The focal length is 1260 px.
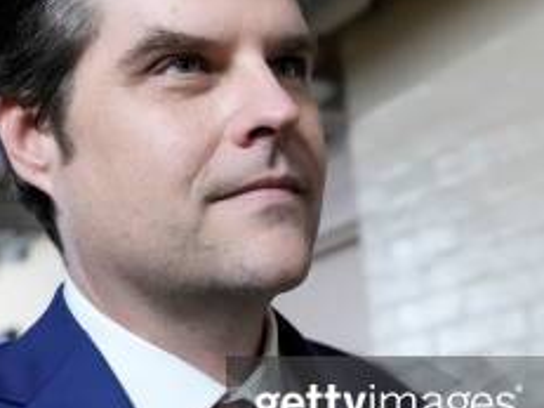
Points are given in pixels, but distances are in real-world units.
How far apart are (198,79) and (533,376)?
108 cm

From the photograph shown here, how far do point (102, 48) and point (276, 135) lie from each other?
151mm

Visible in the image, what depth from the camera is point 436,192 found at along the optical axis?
108 inches

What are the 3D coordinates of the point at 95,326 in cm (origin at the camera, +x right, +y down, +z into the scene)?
(-14, 10, 98)

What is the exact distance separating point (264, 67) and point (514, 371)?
3.25ft

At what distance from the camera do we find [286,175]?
896 mm

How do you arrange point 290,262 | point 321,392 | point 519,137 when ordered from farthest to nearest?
point 519,137, point 321,392, point 290,262

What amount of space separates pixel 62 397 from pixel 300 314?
2675 millimetres

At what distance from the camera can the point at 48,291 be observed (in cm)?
476

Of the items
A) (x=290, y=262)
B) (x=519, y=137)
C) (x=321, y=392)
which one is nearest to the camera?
(x=290, y=262)

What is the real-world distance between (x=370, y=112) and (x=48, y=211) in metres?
2.01

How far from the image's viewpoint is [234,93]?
0.91m

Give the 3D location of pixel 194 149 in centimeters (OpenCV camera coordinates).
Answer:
(-6, -4, 90)

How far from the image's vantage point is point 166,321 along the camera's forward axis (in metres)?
0.95

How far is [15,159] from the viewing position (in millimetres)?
1037

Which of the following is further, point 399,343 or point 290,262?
point 399,343

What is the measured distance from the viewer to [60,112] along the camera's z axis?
0.98 m

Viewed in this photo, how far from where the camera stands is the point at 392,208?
9.57 feet

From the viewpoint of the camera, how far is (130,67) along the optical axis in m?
0.92

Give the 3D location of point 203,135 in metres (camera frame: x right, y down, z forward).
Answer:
(-0.05, -0.05, 0.90)

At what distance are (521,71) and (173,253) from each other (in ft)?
5.71

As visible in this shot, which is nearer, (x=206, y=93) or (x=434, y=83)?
(x=206, y=93)
